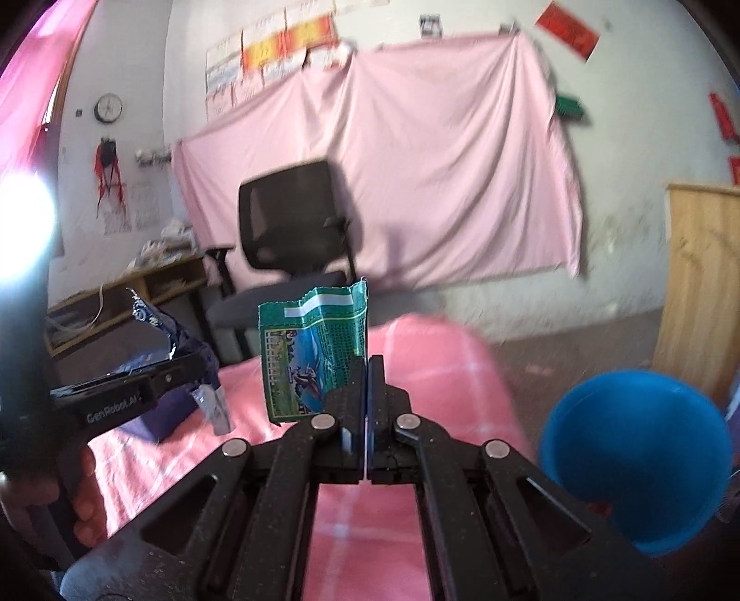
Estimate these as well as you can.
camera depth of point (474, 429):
0.210 m
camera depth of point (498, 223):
1.059 m
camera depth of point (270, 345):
0.139 m
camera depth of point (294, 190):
1.138 m
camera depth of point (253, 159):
1.190 m
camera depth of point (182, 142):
1.215 m
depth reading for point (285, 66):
1.051 m
